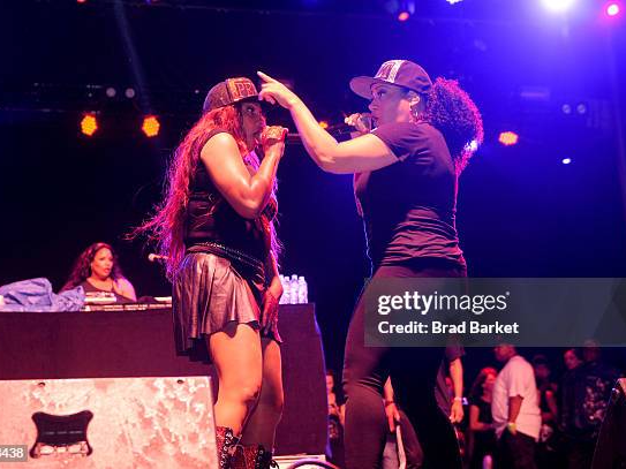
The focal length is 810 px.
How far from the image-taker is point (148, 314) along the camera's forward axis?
16.6 feet

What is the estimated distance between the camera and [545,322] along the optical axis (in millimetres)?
11661

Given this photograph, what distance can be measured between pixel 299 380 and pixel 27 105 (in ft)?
17.3

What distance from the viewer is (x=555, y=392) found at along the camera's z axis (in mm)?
9622

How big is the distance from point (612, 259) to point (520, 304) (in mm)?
1433

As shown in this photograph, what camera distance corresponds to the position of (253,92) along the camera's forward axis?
3415mm

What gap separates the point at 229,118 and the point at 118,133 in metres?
6.10

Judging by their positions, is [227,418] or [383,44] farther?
[383,44]

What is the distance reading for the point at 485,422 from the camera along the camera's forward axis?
9296mm

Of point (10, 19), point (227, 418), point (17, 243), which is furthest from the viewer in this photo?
point (17, 243)

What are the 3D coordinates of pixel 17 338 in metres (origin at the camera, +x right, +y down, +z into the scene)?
(-1.82, 0.64, 4.98)

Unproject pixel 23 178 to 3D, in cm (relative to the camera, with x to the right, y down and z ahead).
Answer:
(-355, -69, 989)

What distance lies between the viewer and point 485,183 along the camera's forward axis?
11225mm

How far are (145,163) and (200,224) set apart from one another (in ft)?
24.2

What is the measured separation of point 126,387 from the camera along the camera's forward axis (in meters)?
2.16

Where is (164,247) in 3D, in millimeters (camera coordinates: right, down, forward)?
(-634, 54, 3446)

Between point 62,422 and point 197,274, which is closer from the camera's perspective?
point 62,422

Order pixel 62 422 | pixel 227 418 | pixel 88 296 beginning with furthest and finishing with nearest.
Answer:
pixel 88 296, pixel 227 418, pixel 62 422

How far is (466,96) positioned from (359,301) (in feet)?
3.51

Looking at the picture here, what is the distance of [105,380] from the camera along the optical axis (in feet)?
7.11

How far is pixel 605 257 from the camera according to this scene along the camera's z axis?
459 inches

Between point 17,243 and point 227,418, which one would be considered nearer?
point 227,418

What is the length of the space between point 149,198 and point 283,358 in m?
5.88
